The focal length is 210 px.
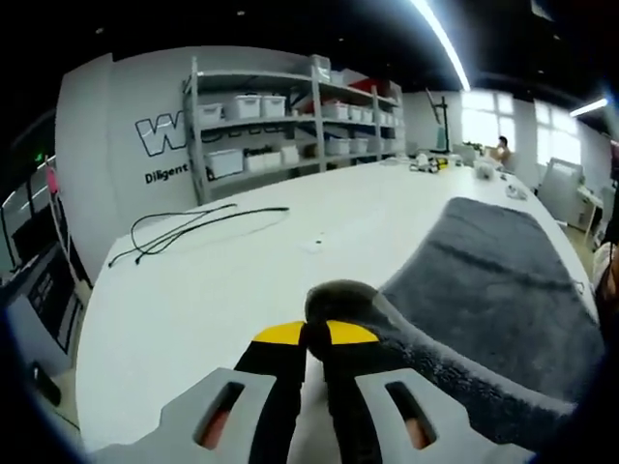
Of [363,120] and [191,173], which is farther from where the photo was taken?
[363,120]

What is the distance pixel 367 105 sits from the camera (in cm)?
358.9

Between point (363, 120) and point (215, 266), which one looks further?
point (363, 120)

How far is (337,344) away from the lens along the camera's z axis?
0.080 meters

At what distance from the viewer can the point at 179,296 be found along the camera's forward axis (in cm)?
25.1

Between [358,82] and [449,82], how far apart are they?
8.799ft

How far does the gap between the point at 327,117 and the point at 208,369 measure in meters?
3.167

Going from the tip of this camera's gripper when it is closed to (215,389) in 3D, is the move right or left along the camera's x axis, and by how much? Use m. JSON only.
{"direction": "left", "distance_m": 0.030}

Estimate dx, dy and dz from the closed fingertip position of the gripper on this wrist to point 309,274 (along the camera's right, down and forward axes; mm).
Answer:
(-3, 11, 165)

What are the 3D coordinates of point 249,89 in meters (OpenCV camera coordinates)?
(-0.845, -1.847, 2.120)

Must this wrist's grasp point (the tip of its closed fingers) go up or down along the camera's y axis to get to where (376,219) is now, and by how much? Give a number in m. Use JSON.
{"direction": "up", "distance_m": 0.075}

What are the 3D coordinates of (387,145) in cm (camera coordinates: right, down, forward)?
(154.8, -179.6, 386.1)

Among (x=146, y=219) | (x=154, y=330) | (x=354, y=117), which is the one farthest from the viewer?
(x=354, y=117)

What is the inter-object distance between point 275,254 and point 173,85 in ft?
8.544

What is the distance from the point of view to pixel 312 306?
0.397ft

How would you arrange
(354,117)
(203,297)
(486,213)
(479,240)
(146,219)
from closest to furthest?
(203,297)
(479,240)
(486,213)
(146,219)
(354,117)

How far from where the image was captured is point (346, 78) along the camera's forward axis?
11.115 feet

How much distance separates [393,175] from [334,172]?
0.332 m

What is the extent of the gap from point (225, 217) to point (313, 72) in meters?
2.498

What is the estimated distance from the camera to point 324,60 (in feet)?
7.150

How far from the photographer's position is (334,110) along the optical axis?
263.5 centimetres

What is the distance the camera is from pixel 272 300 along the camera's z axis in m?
0.245

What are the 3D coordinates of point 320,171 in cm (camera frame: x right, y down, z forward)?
(9.0, -77.6, 261.1)

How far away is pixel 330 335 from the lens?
88 mm

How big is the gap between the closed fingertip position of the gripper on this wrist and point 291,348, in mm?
46

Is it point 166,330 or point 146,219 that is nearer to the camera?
point 166,330

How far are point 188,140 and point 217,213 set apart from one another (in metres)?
1.952
